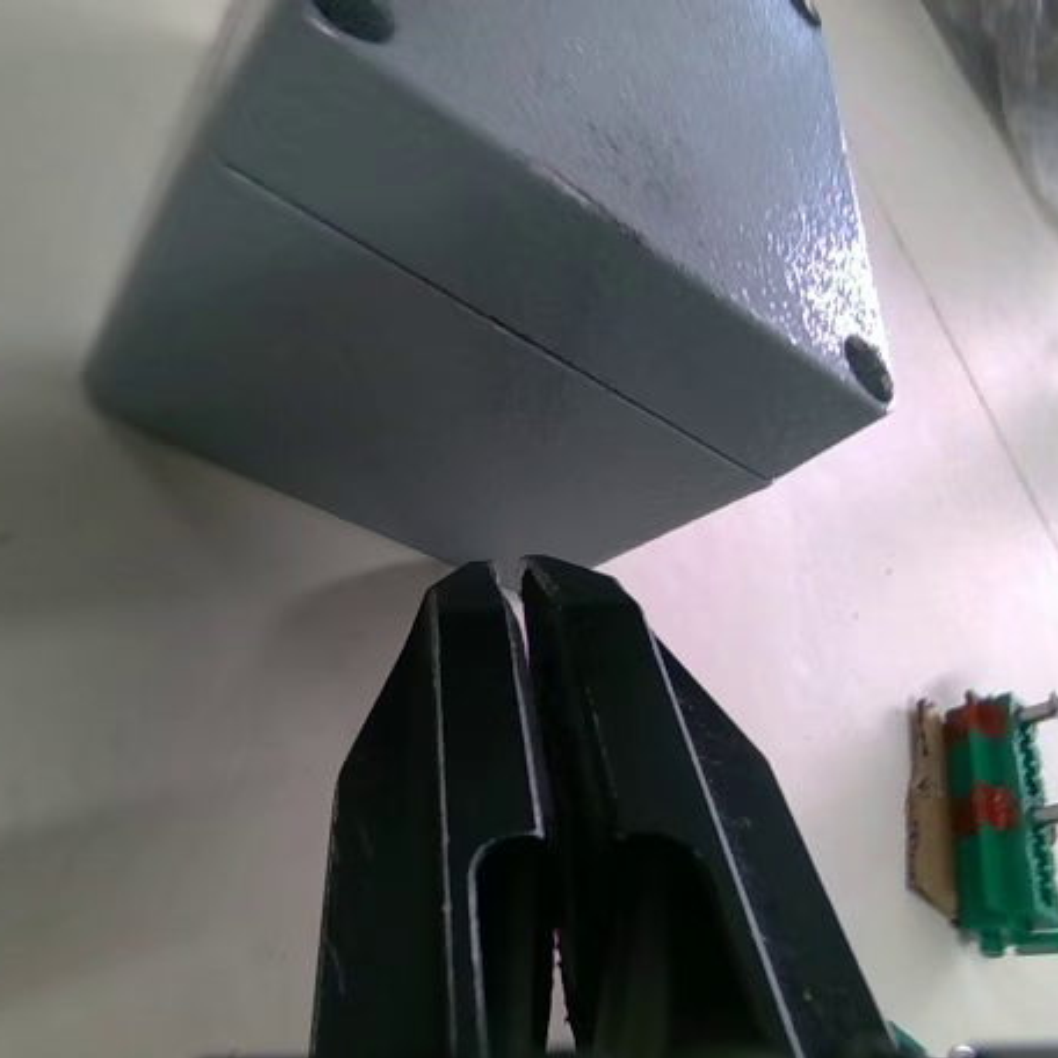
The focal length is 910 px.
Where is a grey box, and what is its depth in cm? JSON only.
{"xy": [502, 277], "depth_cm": 7.8}
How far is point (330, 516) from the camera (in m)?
0.111
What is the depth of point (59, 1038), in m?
0.074
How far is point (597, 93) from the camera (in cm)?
8.0
